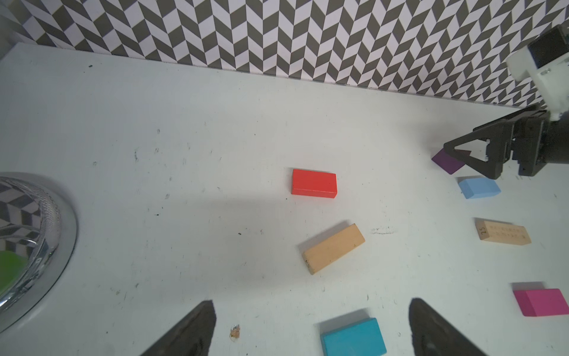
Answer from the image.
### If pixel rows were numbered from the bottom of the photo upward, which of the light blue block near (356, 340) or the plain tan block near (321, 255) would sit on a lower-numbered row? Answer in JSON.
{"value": "the light blue block"}

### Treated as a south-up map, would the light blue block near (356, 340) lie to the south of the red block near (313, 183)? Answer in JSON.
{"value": "no"}

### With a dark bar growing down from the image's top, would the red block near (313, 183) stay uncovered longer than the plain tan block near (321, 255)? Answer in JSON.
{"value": "no"}

